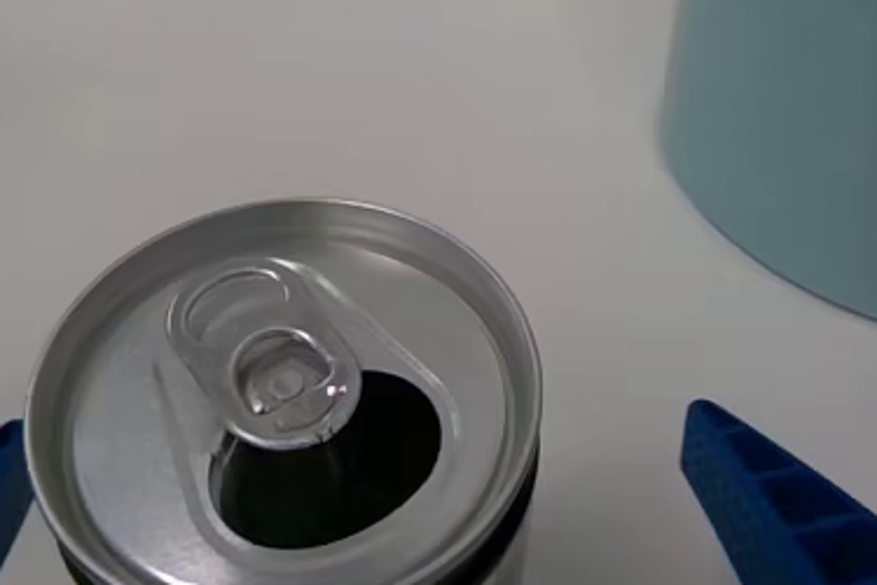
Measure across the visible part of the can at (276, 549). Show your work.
True size ≈ 4.8 cm
Edges: (46, 518), (517, 583)
Size in pixels = sqrt((517 - 46)^2 + (583 - 518)^2) = 475 px
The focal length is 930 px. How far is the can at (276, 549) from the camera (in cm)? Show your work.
Distance from the camera = focal length * true size / size in pixels = 930 * 4.8 / 475 = 9.4 cm
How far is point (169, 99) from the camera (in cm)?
31.6
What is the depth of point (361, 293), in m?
0.10
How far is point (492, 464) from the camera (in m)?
0.09
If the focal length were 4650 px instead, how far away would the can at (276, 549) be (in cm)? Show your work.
Distance from the camera = focal length * true size / size in pixels = 4650 * 4.8 / 475 = 47.0 cm
